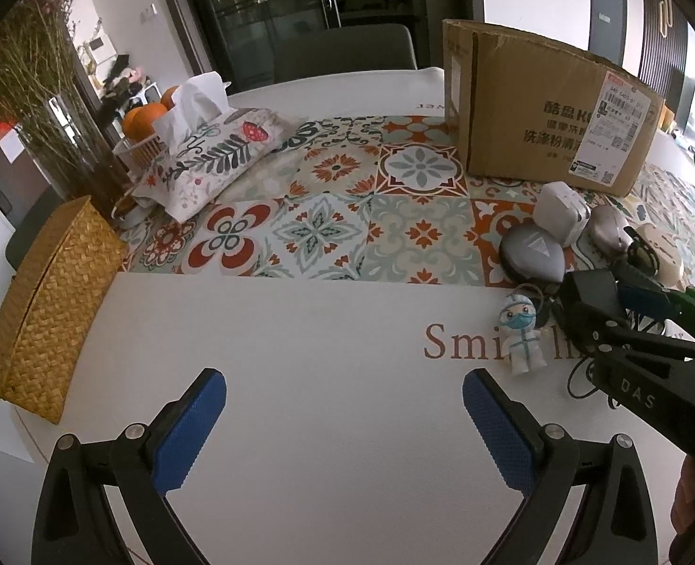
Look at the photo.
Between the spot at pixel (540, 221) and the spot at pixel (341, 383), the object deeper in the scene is the spot at pixel (540, 221).
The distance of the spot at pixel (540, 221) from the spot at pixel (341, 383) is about 215 mm.
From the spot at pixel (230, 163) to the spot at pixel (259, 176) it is 42 mm.
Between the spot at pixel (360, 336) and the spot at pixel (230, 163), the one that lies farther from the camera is the spot at pixel (230, 163).
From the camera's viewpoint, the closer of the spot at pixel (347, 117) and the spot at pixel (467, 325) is the spot at pixel (467, 325).
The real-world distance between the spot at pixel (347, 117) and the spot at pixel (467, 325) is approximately 360 mm.
